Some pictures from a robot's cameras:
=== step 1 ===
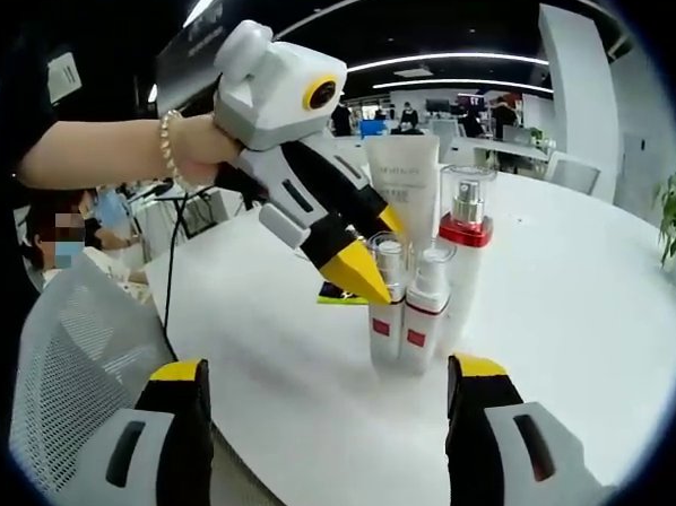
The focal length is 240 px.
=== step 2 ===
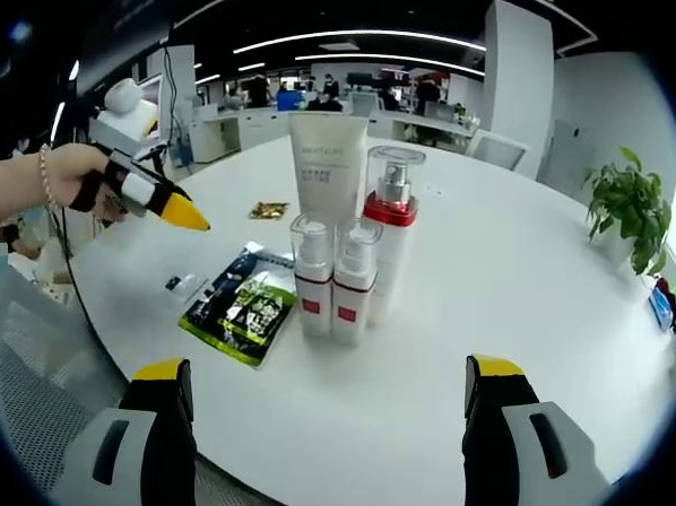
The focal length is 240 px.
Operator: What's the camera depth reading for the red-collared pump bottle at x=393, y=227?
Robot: 166 mm
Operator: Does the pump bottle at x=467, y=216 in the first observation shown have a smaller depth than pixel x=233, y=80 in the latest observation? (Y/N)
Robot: Y
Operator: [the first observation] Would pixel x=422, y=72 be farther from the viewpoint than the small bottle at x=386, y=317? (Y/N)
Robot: Y
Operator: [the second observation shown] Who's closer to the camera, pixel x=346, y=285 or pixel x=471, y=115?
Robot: pixel x=346, y=285
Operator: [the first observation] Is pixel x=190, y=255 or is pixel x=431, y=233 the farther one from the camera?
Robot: pixel x=190, y=255
